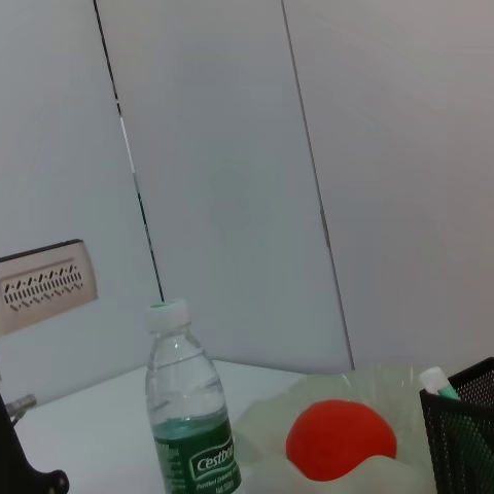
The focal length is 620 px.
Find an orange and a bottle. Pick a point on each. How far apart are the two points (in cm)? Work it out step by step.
Orange: pixel (342, 442), depth ≈ 47.7 cm
Bottle: pixel (189, 413), depth ≈ 46.0 cm
Gap across the image ≈ 11.7 cm
Depth gap = 47.7 − 46.0 = 1.7 cm
Distance = √(gap across the image² + depth gap²) = √(11.7² + 1.7²) = 11.8 cm
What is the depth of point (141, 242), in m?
1.049
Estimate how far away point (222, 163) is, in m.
0.867
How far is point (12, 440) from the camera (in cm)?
39.1
